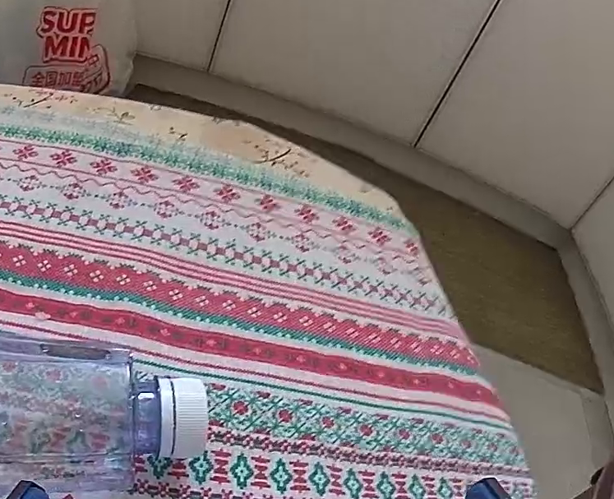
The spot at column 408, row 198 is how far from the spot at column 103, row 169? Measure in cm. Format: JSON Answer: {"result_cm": 71.1}
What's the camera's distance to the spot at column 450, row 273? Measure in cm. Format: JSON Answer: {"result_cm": 83.3}
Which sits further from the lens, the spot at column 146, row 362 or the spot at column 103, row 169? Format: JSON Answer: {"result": "spot at column 103, row 169"}
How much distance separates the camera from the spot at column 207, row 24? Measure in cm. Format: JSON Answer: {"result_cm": 80.1}
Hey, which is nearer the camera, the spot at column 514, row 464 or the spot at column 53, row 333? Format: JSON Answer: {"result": "spot at column 53, row 333"}
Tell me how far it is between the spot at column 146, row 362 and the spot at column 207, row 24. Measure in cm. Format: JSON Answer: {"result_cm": 73.5}
